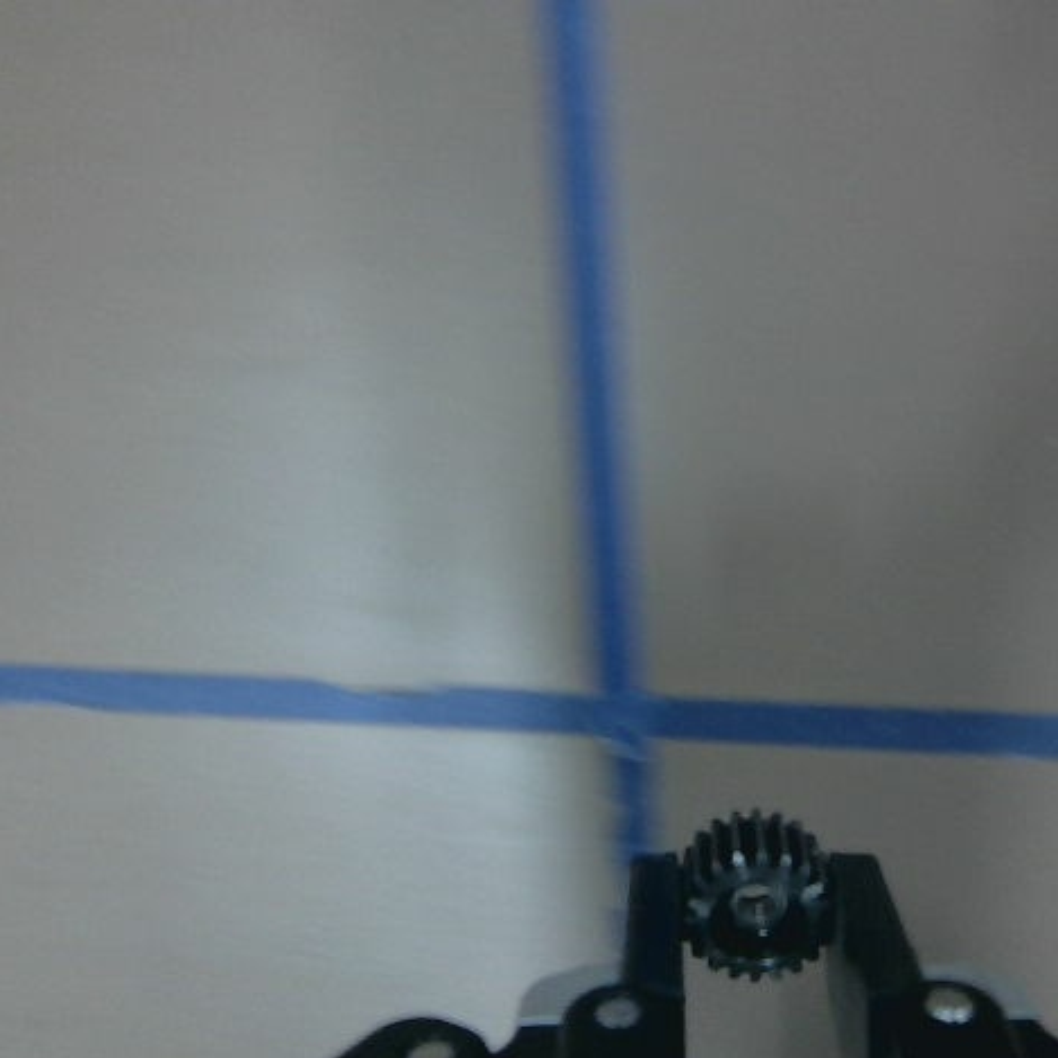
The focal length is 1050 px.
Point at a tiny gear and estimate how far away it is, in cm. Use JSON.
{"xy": [759, 901], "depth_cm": 14.1}
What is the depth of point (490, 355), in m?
0.211
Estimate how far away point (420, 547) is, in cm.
22.3
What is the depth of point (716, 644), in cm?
22.3
